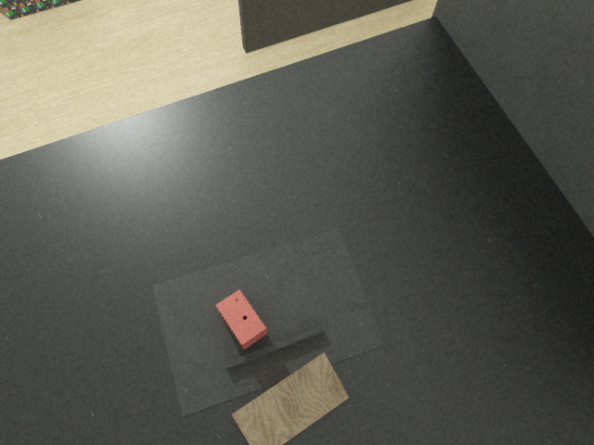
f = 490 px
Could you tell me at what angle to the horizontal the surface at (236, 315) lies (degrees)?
0 degrees
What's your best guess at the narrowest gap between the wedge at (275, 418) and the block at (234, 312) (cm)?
7.2cm
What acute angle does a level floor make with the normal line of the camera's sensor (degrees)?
67 degrees
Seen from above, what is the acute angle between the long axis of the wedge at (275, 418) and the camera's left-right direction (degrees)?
33 degrees
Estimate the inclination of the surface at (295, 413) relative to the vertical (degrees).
62 degrees
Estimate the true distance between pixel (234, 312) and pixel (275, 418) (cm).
16.0cm
